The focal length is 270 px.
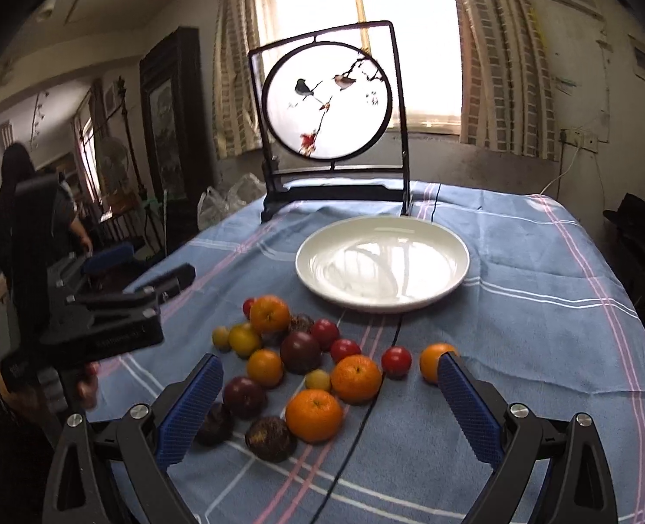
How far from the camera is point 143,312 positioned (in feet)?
0.395

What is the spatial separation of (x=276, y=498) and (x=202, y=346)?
0.684ft

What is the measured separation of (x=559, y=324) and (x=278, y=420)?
341 millimetres

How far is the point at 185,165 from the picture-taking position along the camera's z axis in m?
1.479

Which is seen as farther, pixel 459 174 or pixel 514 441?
pixel 459 174

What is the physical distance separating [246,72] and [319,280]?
129.5cm

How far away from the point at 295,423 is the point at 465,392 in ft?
0.466

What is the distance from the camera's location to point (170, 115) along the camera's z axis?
135.2cm

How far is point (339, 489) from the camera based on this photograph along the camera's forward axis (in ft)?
0.468

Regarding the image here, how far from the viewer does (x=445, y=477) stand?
13.5 cm

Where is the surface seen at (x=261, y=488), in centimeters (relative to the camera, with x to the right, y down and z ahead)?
(-5.0, 17.3, 14.7)

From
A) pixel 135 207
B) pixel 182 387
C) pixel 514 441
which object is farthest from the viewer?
pixel 135 207

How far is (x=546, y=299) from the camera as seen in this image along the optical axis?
0.888ft

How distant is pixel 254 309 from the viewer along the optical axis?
275 mm

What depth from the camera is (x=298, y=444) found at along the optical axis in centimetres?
18.2

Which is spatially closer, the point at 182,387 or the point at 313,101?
the point at 182,387

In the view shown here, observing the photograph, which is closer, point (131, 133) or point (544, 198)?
point (544, 198)

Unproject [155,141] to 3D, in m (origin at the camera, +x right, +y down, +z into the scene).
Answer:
(-1.213, -0.896, 1.519)

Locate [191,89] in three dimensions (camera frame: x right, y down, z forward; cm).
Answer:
(-83.5, -110.7, 128.6)

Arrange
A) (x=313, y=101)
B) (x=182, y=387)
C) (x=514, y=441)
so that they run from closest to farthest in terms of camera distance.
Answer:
(x=514, y=441), (x=182, y=387), (x=313, y=101)

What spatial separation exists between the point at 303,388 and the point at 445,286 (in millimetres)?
215

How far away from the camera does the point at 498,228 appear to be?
461mm

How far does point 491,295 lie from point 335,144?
450 millimetres
